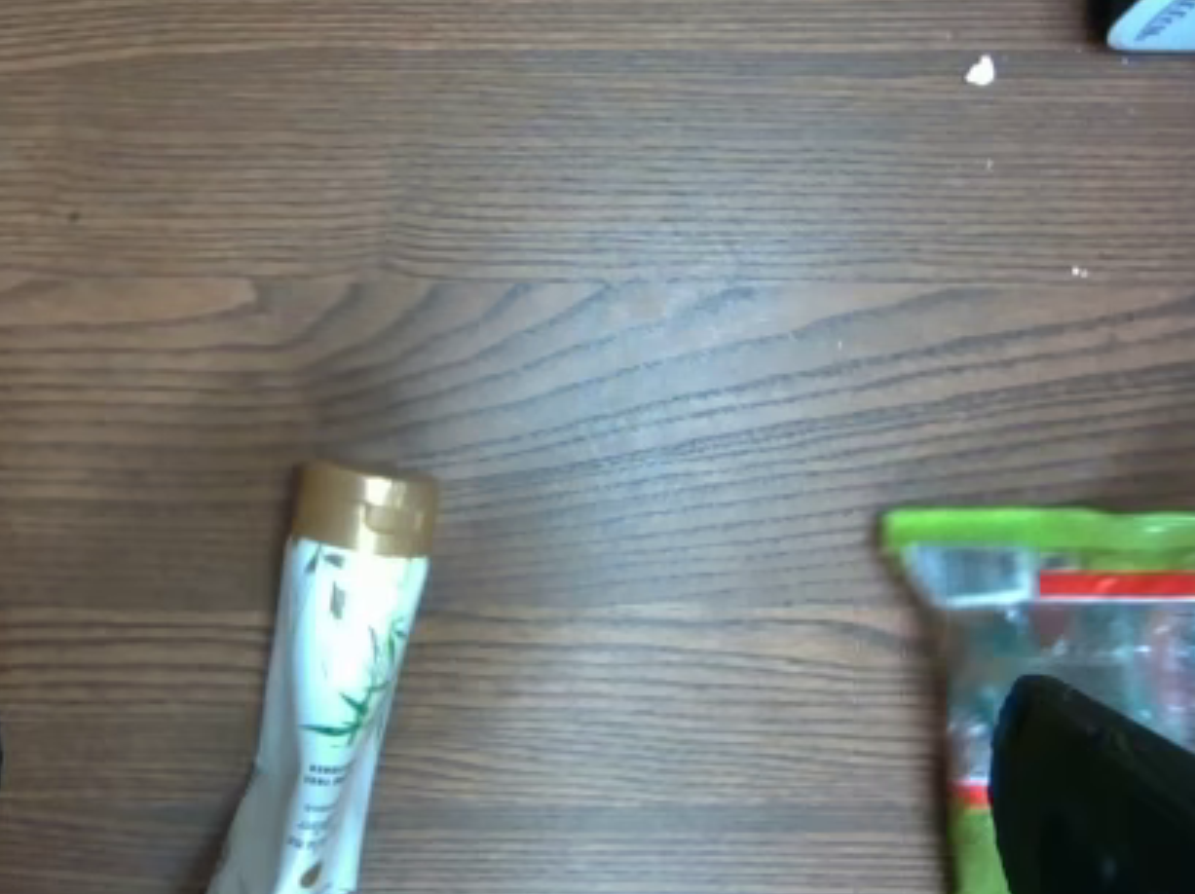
Let me know whether the gold cap exceeds 50 mm in width. (Y/N)
N

The length of the gold cap is what in millimetres? Tell me briefly.
45 mm.

Let me know the depth of the gold cap. (in millimetres) Tell me briefly.
I'd say 302 mm.

